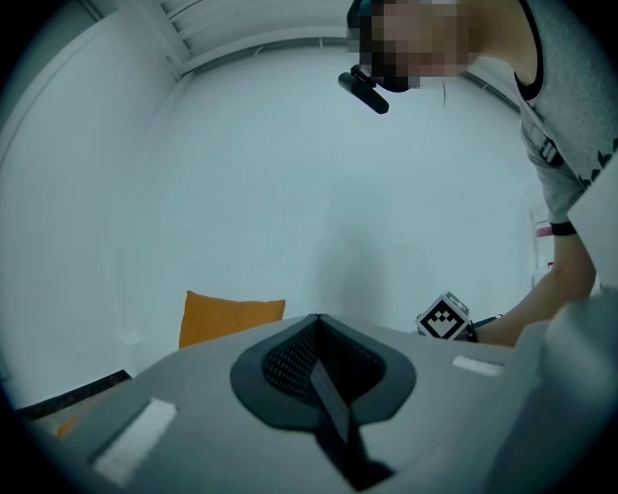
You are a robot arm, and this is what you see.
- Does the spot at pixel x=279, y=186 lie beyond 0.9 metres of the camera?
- no
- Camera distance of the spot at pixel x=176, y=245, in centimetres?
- roughly 57.7 centimetres
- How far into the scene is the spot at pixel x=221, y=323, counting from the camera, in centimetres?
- roughly 45.1 centimetres
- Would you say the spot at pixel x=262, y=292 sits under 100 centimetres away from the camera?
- yes
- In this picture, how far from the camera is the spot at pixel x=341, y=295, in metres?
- roughly 0.519 metres
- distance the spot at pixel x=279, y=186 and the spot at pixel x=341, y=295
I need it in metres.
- roughly 0.479 metres
